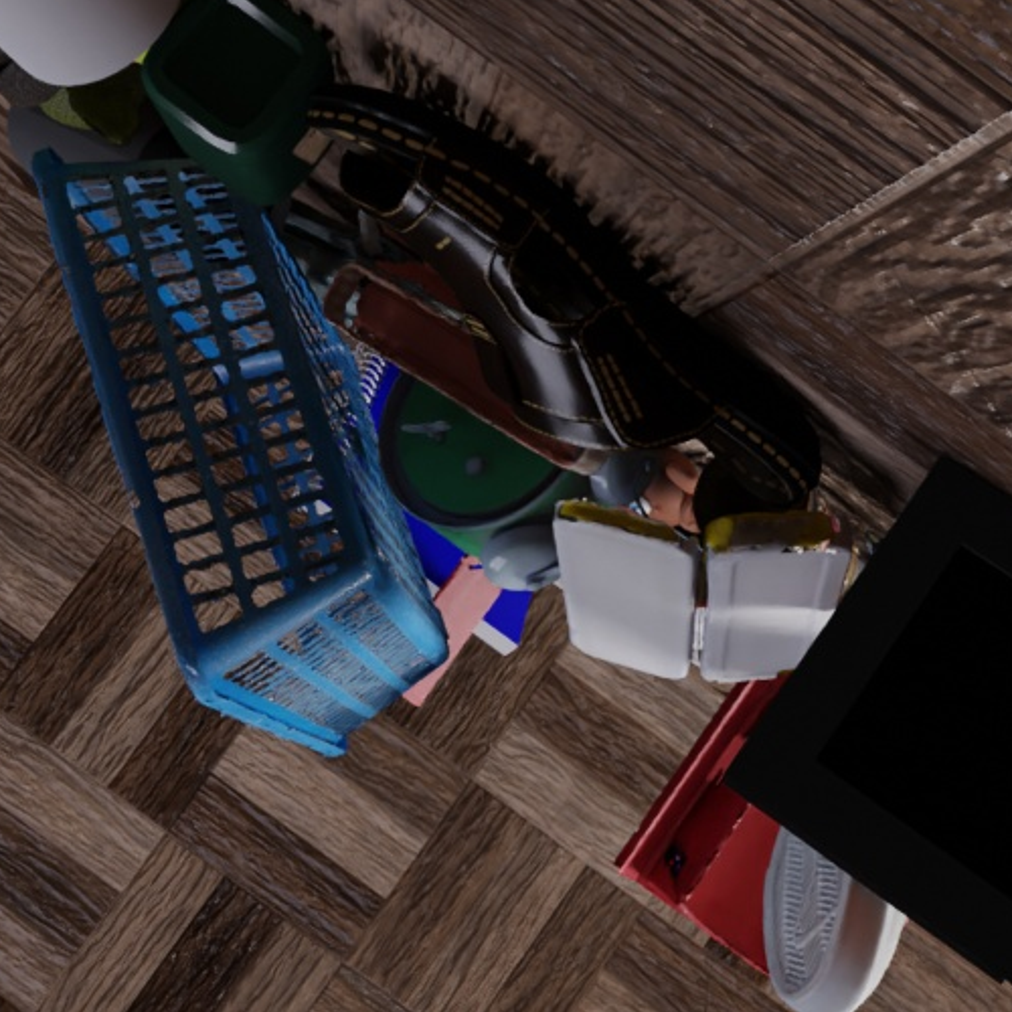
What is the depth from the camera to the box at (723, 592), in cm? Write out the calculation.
Opposite edges: (557, 558), (857, 573)
Real size across the view ~ 13.7 cm
Size in pixels = sqrt((857 - 557)**2 + (573 - 558)**2) = 300 px
Focal length ~ 1860 px
Distance = focal length * real size / size in pixels = 1860 * 13.7 / 300 = 84.9 cm
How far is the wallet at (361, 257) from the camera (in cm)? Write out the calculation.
Opposite edges: (276, 217), (477, 332)
Real size across the view ~ 13.0 cm
Size in pixels = sqrt((477 - 276)**2 + (332 - 217)**2) = 232 px
Distance = focal length * real size / size in pixels = 1860 * 13.0 / 232 = 104.2 cm
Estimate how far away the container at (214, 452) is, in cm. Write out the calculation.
Opposite edges: (149, 164), (345, 752)
Real size across the view ~ 31.3 cm
Size in pixels = sqrt((345 - 149)**2 + (752 - 164)**2) = 620 px
Distance = focal length * real size / size in pixels = 1860 * 31.3 / 620 = 93.9 cm
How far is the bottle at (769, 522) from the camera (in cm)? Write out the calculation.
Opposite edges: (700, 547), (867, 548)
Real size across the view ~ 8.0 cm
Size in pixels = sqrt((867 - 700)**2 + (548 - 547)**2) = 167 px
Distance = focal length * real size / size in pixels = 1860 * 8.0 / 167 = 89.1 cm
